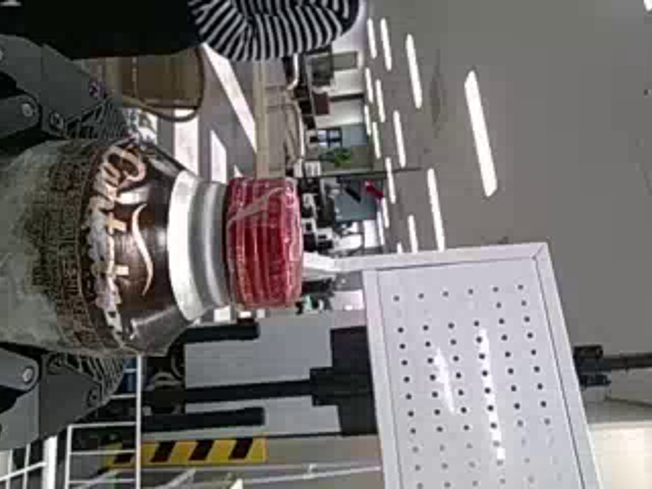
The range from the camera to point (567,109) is 292 cm.
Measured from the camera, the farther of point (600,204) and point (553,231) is point (553,231).
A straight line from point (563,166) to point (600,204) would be 49 cm long.
